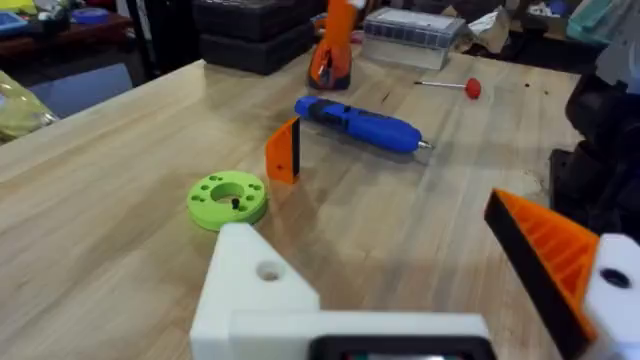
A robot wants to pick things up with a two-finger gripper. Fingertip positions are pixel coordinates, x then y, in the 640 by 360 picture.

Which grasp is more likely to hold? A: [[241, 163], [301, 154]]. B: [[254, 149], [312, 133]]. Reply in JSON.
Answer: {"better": "B", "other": "misses"}

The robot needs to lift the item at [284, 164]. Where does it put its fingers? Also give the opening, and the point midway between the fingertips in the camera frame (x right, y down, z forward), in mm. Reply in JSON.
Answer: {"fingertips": [[256, 148], [313, 139]], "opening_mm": 70, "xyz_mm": [-38, -48, 442]}

